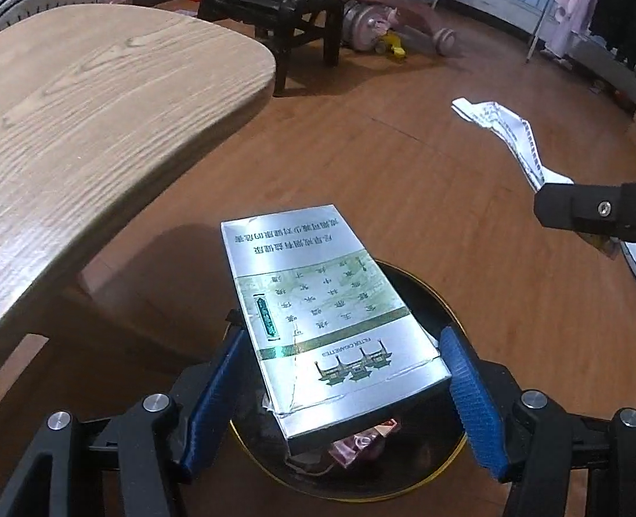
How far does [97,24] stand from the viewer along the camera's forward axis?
267 mm

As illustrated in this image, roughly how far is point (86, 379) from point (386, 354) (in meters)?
0.567

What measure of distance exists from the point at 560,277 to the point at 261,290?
0.861 meters

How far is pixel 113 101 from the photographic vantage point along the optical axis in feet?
0.593

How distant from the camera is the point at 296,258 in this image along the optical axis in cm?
13.9

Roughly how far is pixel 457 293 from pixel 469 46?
1.765m

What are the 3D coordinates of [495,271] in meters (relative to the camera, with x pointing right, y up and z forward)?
(0.388, -0.032, 0.713)

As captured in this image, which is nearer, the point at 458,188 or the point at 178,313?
the point at 178,313

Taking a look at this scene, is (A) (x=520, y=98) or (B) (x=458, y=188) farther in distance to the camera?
(A) (x=520, y=98)

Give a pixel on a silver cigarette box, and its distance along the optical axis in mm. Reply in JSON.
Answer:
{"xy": [326, 323], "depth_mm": 119}

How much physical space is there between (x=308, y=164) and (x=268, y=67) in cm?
61.1

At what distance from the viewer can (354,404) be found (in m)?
0.098

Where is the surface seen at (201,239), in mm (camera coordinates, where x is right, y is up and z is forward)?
(-226, 36, 666)

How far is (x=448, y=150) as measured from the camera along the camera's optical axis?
951 mm

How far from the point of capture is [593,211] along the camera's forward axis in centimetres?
9.6

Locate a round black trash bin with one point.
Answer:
(442, 297)

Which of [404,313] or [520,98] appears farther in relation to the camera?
[520,98]

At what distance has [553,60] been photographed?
201.5cm

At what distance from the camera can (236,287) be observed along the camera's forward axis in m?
0.130
